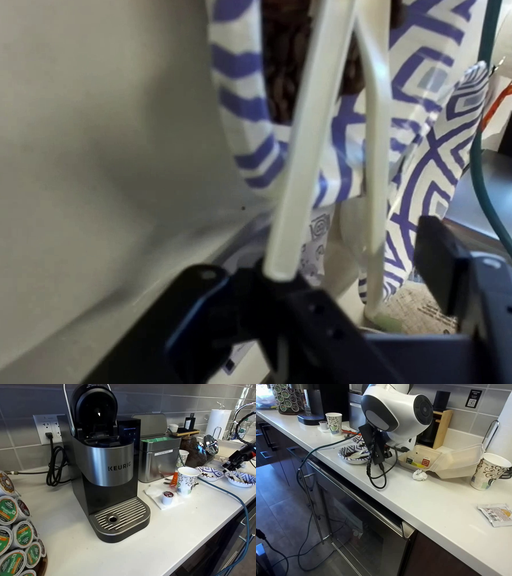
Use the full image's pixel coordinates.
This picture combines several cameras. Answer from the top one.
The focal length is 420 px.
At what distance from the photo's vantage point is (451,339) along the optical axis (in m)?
0.09

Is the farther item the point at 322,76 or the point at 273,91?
the point at 273,91

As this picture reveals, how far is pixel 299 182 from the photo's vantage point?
10.5 cm

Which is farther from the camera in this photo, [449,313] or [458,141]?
[458,141]

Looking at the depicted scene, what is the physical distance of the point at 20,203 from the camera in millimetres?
96

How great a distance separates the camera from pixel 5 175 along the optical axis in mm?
91

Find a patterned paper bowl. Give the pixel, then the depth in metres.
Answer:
[244, 105], 0.086 metres

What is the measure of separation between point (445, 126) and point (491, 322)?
0.22m

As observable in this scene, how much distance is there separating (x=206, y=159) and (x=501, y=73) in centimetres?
36.8

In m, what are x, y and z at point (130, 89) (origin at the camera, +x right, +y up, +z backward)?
(-0.031, 0.025, -0.106)

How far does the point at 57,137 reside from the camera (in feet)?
0.32

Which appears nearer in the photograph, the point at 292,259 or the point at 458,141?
the point at 292,259

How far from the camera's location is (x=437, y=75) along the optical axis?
0.559ft

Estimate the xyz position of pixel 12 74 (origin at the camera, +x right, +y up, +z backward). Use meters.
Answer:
(-0.047, 0.023, -0.085)

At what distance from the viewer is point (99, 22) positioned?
94mm

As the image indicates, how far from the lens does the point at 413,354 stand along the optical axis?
88 mm

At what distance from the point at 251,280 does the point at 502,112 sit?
0.48 m

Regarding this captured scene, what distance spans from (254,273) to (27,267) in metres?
0.06
